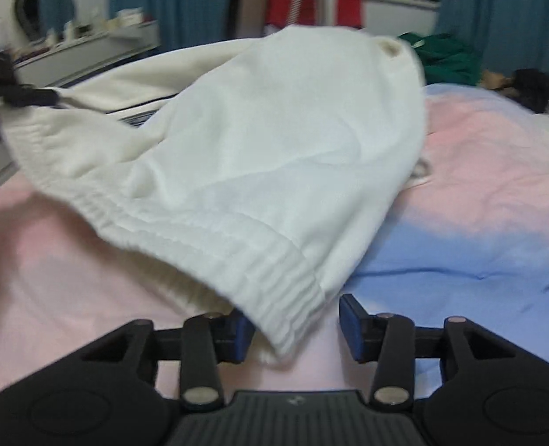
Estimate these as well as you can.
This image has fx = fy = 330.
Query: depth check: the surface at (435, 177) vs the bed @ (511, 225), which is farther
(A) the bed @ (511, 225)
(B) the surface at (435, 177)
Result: B
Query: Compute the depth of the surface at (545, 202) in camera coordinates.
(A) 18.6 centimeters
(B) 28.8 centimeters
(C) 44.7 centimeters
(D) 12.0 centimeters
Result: B
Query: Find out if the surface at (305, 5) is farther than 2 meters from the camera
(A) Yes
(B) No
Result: B
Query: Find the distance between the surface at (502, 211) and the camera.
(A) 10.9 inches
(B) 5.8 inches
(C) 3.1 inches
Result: A
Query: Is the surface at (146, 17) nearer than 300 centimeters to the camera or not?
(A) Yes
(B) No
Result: A
